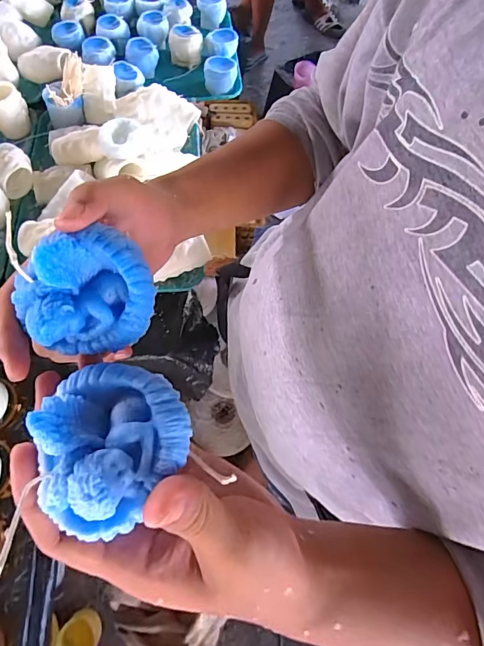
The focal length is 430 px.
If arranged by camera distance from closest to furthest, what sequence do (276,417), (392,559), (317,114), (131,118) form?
(392,559) → (317,114) → (276,417) → (131,118)

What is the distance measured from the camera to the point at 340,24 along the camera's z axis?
189.7cm

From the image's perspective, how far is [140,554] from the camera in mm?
226

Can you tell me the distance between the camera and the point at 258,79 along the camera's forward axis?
1793mm

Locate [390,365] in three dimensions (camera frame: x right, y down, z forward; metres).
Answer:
(0.093, 0.022, 0.294)

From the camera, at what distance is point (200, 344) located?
0.748 m

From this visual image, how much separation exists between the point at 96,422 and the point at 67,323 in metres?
0.050

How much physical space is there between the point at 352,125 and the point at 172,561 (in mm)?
313

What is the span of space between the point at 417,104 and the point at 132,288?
0.628 ft

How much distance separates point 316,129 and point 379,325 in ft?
0.634

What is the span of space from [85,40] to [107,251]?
0.877m

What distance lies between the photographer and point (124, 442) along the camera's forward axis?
209 mm

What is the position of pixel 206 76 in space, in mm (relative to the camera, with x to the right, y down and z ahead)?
(-76, -538, 829)

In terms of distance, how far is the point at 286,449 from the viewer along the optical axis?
431 mm

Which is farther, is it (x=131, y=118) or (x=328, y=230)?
(x=131, y=118)

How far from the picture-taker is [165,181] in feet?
1.004

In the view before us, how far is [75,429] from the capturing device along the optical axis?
205 millimetres

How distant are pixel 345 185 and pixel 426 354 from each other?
124 millimetres

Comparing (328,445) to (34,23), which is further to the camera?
(34,23)

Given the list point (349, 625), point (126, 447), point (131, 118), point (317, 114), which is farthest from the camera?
point (131, 118)

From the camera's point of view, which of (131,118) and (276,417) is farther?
(131,118)

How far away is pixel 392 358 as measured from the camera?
0.292m

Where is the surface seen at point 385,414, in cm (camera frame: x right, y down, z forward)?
(9.2, 5.4, 31.0)
